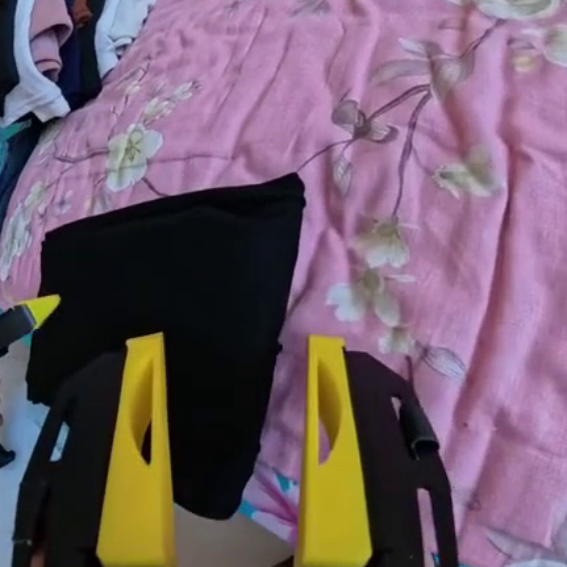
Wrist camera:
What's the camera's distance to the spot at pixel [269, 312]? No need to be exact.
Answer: The distance between the camera and the spot at pixel [269, 312] comes out to 20 centimeters.
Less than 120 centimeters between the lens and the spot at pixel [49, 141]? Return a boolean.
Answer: true
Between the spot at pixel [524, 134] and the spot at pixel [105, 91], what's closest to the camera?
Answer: When the spot at pixel [524, 134] and the spot at pixel [105, 91] are compared by distance to the camera, the closer is the spot at pixel [524, 134].
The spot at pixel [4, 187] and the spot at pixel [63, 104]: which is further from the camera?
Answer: Depth comparison of the spot at pixel [4, 187] and the spot at pixel [63, 104]: the farther is the spot at pixel [4, 187].
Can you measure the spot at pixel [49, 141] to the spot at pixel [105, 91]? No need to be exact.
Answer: Taking depth into account, the spot at pixel [49, 141] and the spot at pixel [105, 91] are 15 centimeters apart.
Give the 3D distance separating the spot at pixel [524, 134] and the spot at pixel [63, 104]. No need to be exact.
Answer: The distance from the spot at pixel [524, 134] to the spot at pixel [63, 104] is 56 centimeters.
